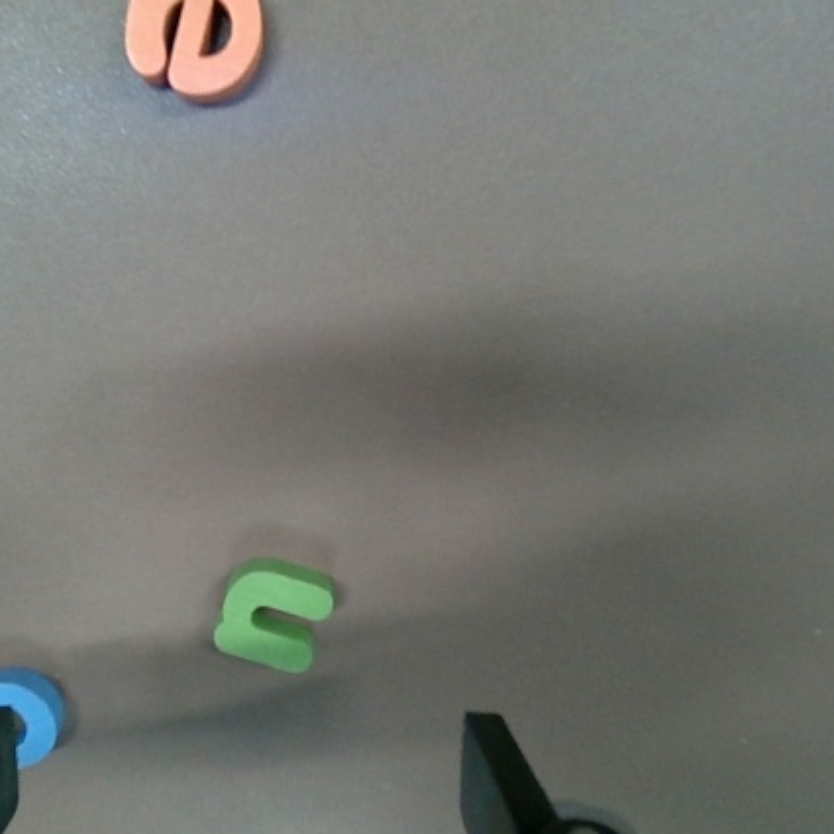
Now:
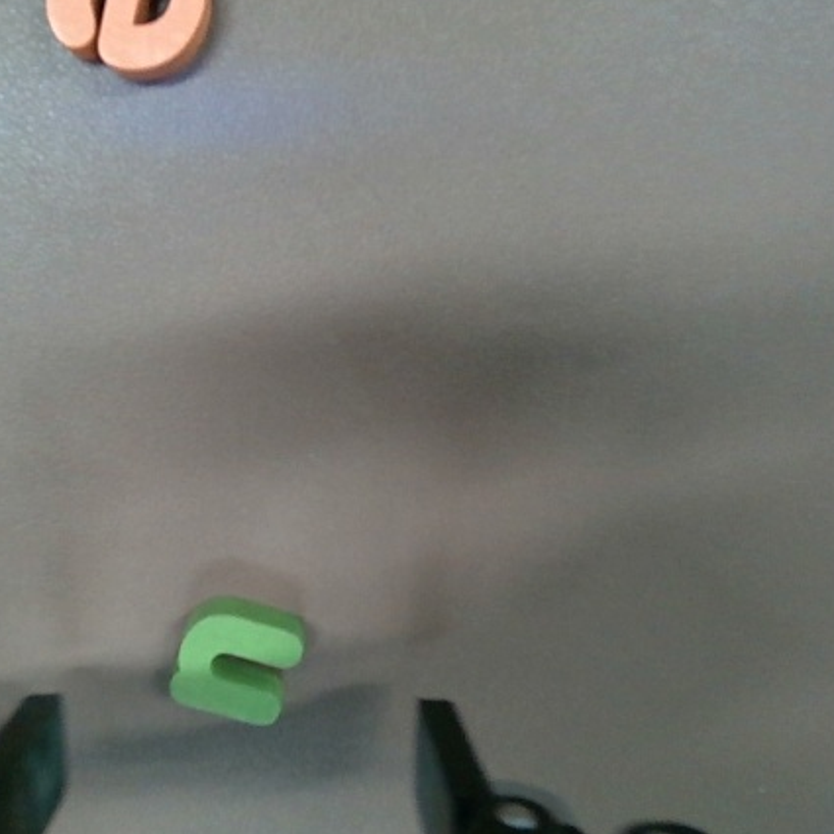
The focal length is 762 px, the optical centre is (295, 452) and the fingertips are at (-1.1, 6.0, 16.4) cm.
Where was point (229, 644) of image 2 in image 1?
[268, 598]
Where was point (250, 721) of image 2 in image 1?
[284, 669]
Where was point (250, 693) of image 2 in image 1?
[285, 643]
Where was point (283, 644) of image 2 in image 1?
[315, 598]
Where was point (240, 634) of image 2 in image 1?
[277, 589]
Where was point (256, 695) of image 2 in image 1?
[290, 645]
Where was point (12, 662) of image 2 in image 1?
[73, 615]
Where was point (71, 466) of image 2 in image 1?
[131, 438]
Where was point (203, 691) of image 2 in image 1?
[243, 641]
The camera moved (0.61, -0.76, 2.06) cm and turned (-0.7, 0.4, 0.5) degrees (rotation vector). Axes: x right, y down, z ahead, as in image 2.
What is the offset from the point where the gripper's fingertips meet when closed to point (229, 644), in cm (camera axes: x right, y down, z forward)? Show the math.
Match in image 1: (268, 598)
Lens distortion: small
Without the rotation = (268, 598) rotated by (0.7, -0.4, -0.5) degrees = (264, 589)
Shift in y = 589 − 644 = -55 px
Pixels from centre = 589 − 452 = 137 px
Depth = (focal length × move down − pixels from centre × move ahead) ÷ shift = (762 × (-0.76) − 137 × 2.06) ÷ (-55) = (-579.12 − 282.22) ÷ (-55) = -861.34 ÷ (-55) = 15.7 cm
Right of the camera = (x − centre x) × depth ÷ focal length = (229 − 295) × 15.7 ÷ 762 = -1.4 cm
Down from the camera = (y − centre y) × depth ÷ focal length = (644 − 452) × 15.7 ÷ 762 = 4.0 cm
Offset = (right, down, depth) − fingertips = (-1.4, 4.0, 15.7) − (-1.1, 6.0, 16.4) = (-0.3, -2.0, -0.7) cm
Between the fingers? no
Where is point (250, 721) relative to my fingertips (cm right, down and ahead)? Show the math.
Match in image 1: (284, 669)
Lens distortion: small
Without the rotation = (284, 669) rotated by (0.7, -0.4, -0.5) degrees = (281, 659)
Shift in y = 659 − 721 = -62 px
Pixels from centre = 659 − 452 = 207 px
Depth = (focal length × move down − pixels from centre × move ahead) ÷ shift = (762 × (-0.76) − 207 × 2.06) ÷ (-62) = (-579.12 − 426.42) ÷ (-62) = -1005.54 ÷ (-62) = 16.2 cm
Right of the camera = (x − centre x) × depth ÷ focal length = (250 − 295) × 16.2 ÷ 762 = -1.0 cm
Down from the camera = (y − centre y) × depth ÷ focal length = (721 − 452) × 16.2 ÷ 762 = 5.7 cm
Offset = (right, down, depth) − fingertips = (-1.0, 5.7, 16.2) − (-1.1, 6.0, 16.4) = (0.1, -0.3, -0.2) cm
Between the fingers? yes
